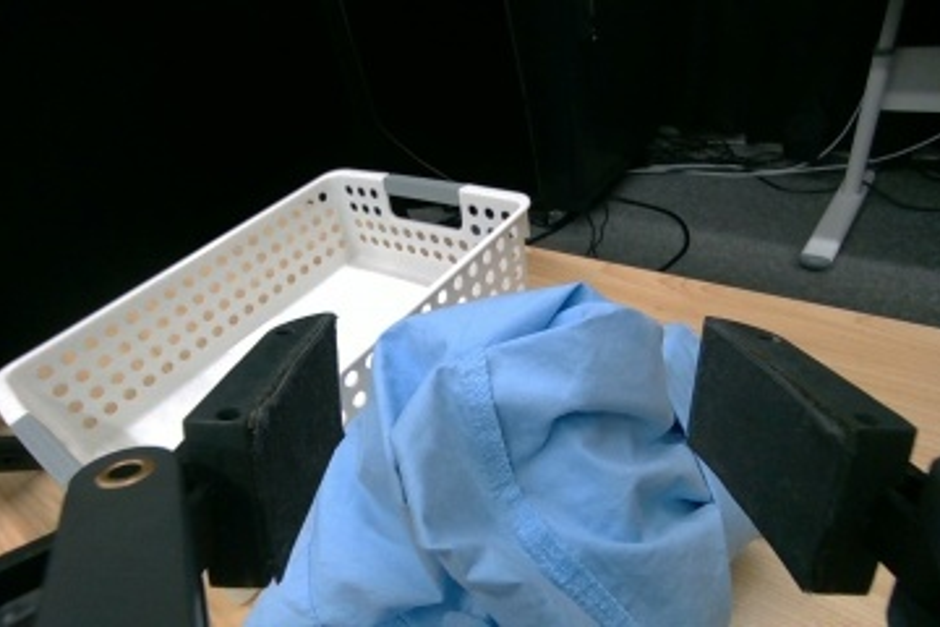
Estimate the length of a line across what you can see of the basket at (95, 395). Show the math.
Actual size ~ 29.8 cm
Opposite edges: (49, 469), (507, 193)
Apparent size = sqrt((507 - 49)**2 + (469 - 193)**2) = 535 px
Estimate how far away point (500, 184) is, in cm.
157.1
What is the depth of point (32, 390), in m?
0.35
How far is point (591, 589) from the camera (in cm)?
17.4
